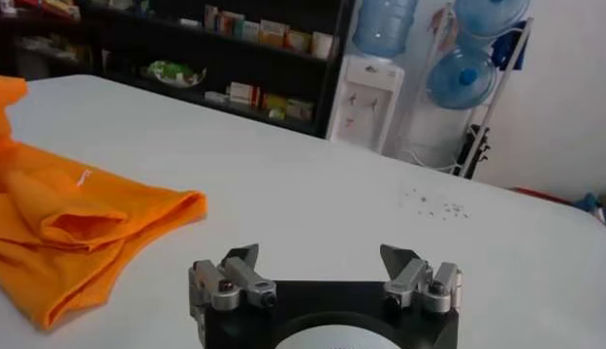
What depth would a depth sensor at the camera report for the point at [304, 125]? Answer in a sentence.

The camera is separated from the point at [304, 125] by 185 cm.

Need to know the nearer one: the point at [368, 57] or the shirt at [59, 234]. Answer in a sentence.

When the point at [368, 57] and the shirt at [59, 234] are compared by distance to the camera, the closer is the shirt at [59, 234].

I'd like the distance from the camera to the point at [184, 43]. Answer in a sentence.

Relative to the camera, the point at [184, 43] sits at a depth of 205 cm.

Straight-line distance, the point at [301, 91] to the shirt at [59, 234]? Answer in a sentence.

As the crow flies, the point at [301, 91] to the shirt at [59, 234] is 177 cm.

